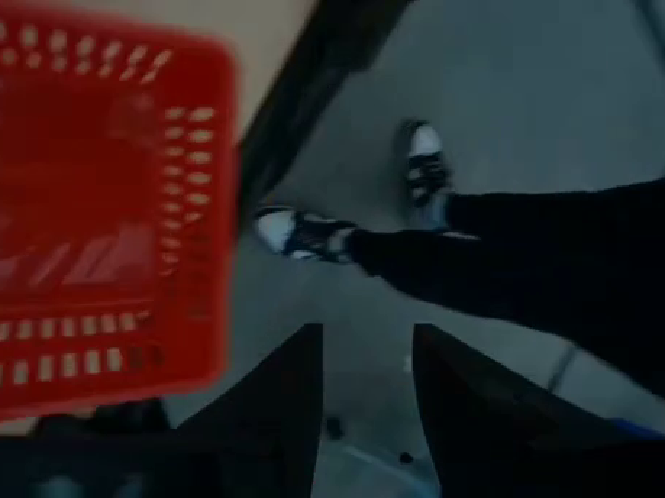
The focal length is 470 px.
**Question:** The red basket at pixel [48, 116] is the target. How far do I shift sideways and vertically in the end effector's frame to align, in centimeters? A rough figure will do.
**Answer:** left: 11 cm, then up: 5 cm

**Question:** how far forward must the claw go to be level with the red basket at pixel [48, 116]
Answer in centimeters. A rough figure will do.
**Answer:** 7 cm

